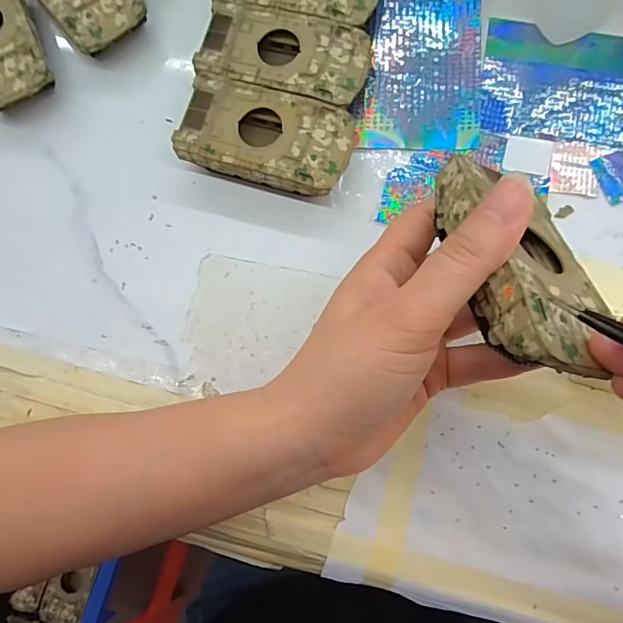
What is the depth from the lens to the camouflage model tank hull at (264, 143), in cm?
26.5
